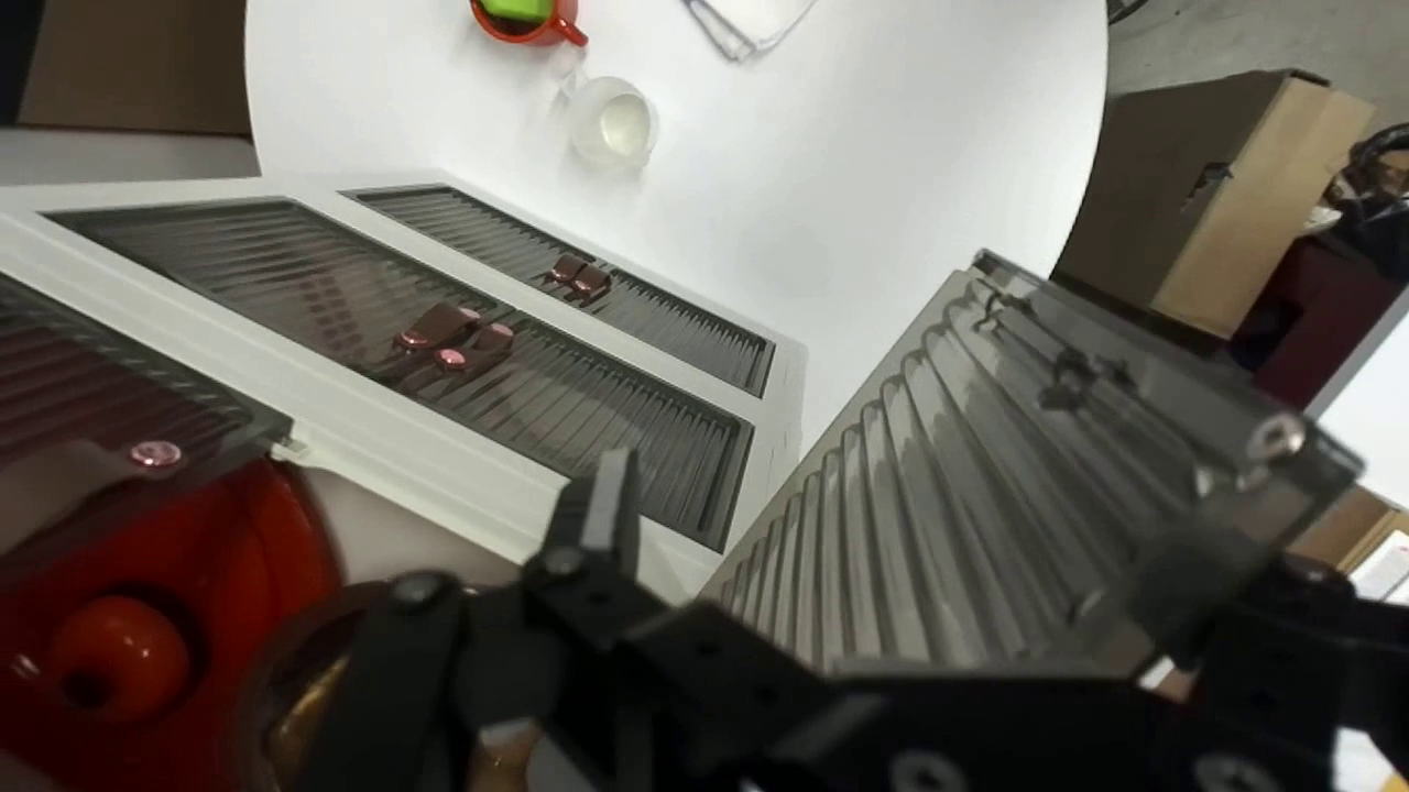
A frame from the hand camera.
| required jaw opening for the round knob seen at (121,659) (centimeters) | 6.5 |
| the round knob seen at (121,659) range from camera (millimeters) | 403 |
